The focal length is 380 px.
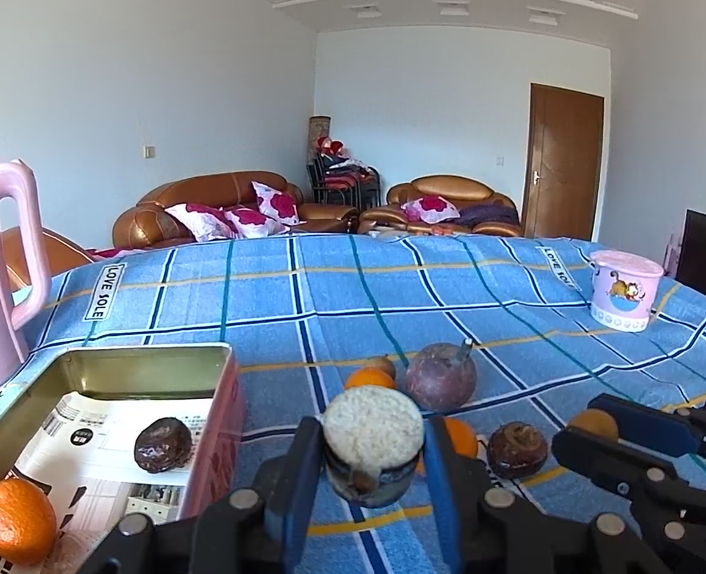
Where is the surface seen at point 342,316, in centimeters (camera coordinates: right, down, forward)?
(-1.1, 2.9, 37.1)

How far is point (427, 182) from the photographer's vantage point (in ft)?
12.623

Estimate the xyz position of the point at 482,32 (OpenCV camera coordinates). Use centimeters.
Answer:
(144.2, -303.7, 347.9)

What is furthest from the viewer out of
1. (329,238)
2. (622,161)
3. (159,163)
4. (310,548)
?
(622,161)

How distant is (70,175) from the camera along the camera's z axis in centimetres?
179.8

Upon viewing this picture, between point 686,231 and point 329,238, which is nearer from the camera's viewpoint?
point 329,238

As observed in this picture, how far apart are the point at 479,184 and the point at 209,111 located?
273.4 centimetres

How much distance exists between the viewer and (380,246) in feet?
1.585

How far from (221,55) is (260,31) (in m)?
0.688

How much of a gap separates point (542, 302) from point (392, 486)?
16.47 inches

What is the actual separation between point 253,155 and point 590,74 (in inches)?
152.34

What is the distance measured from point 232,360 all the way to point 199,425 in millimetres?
52

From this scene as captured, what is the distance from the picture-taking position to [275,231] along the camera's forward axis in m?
2.696

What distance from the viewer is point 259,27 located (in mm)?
3127

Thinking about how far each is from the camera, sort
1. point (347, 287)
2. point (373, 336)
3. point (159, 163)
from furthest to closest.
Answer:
point (159, 163) → point (347, 287) → point (373, 336)

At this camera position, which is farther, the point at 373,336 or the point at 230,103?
the point at 230,103

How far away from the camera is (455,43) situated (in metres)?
3.627

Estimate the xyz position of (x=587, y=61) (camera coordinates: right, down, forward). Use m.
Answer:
(2.627, -2.738, 3.160)

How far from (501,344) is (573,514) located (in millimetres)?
201

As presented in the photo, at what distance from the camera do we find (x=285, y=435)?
0.716 feet

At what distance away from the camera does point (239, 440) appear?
0.207 meters

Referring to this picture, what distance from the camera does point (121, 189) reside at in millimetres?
2216

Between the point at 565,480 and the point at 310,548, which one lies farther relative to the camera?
the point at 565,480
